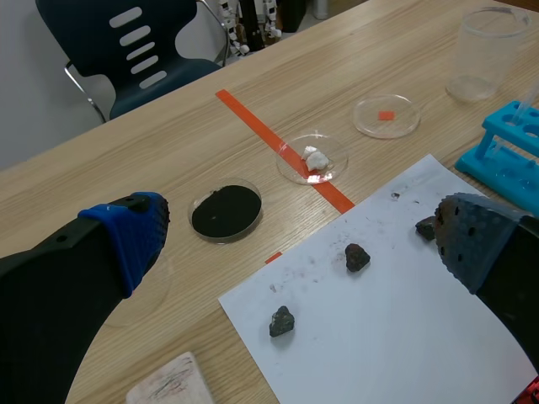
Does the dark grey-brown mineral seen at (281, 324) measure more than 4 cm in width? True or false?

false

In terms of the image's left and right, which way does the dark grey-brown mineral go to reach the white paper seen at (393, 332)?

right

